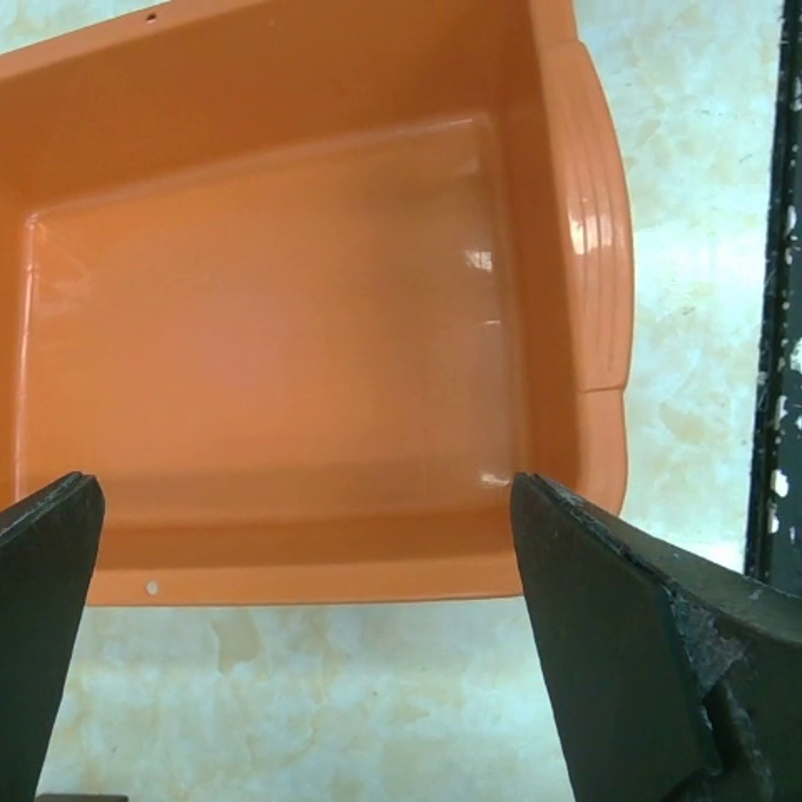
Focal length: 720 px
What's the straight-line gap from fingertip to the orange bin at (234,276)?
approx 30.0 centimeters
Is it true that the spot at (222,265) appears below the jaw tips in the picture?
no
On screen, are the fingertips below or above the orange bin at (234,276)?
below
